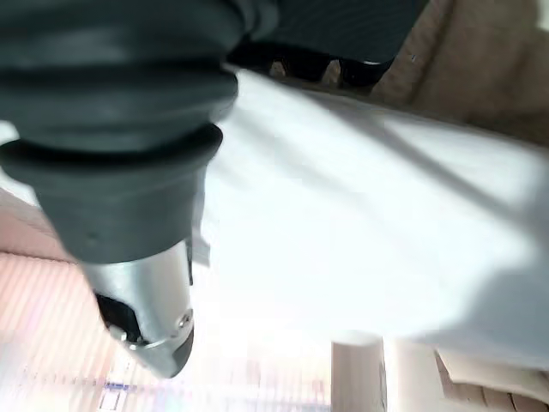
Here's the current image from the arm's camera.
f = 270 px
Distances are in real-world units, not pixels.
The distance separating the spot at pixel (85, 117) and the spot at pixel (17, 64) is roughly 0.026 m.
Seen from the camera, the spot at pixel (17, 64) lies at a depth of 0.096 m.
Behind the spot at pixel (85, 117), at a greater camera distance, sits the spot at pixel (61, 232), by 0.036 m.
